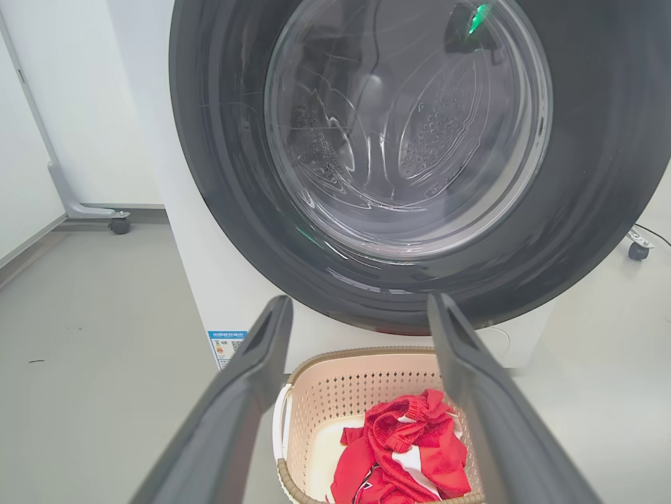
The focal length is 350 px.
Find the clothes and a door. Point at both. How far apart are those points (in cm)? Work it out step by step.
Clothes: at (411, 448), depth ≈ 40.4 cm
Door: at (221, 173), depth ≈ 38.5 cm
Offset across the image ≈ 38.3 cm
Depth offset = 40.4 - 38.5 = 1.9 cm
Distance = sqrt(offset across the image^2 + depth offset^2) = sqrt(38.3^2 + 1.9^2) = 38.3 cm
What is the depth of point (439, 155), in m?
0.437
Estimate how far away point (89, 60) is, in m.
0.765
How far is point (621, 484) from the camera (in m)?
0.475
